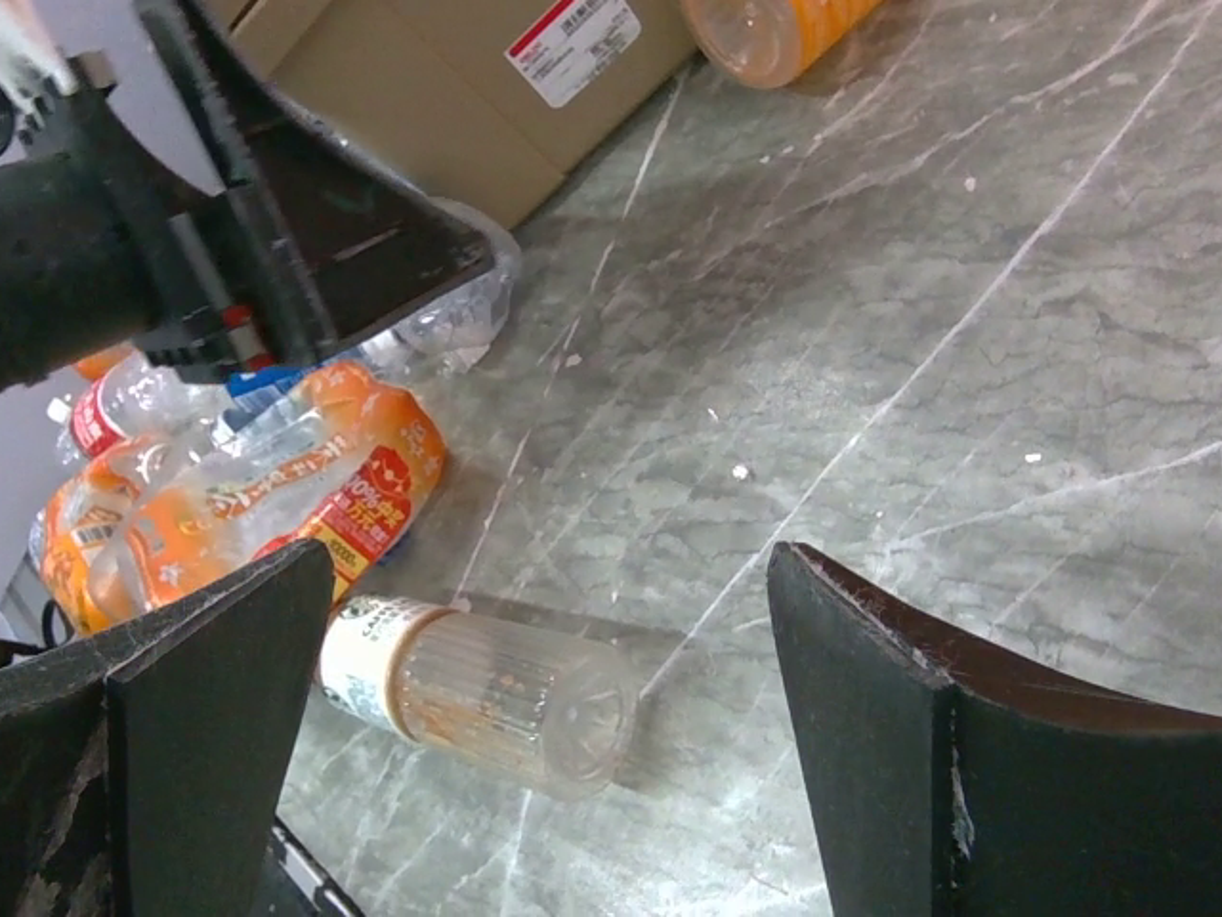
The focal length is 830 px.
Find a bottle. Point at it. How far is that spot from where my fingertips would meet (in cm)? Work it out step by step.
Where the fingertips would meet: at (550, 559), depth ≈ 14.9 cm
Bottle: at (503, 692), depth ≈ 27.2 cm
Ahead = object depth - fingertip depth = 27.2 - 14.9 = 12.3 cm
Right of the fingertips ≈ -2.0 cm
Down from the fingertips ≈ 5.9 cm
Distance = sqrt(ahead^2 + right^2 + down^2) = sqrt(12.3^2 + (-2.0)^2 + 5.9^2) = 13.8 cm
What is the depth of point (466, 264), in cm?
27.6
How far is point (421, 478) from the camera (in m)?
0.373
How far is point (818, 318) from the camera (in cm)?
31.4
